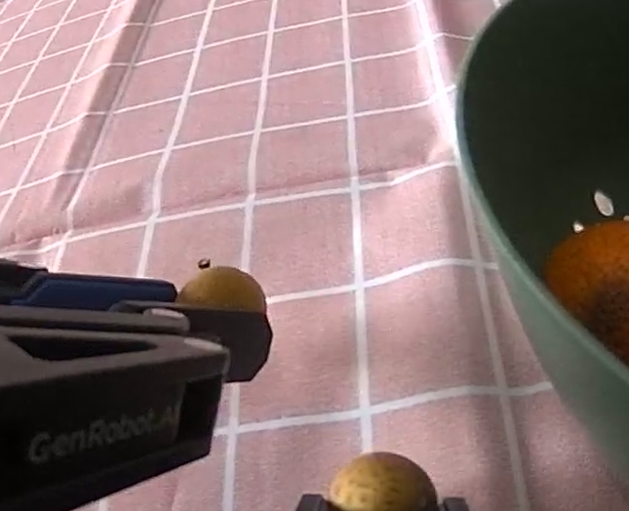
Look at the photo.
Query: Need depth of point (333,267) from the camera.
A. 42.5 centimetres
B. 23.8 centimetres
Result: B
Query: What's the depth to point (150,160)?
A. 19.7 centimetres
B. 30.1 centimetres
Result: B
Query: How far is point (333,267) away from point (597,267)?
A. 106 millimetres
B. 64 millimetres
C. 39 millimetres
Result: A
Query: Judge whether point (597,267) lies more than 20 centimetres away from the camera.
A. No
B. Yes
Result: A
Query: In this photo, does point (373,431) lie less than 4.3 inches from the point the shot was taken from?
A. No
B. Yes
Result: A
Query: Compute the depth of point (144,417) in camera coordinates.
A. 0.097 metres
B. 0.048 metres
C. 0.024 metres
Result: A
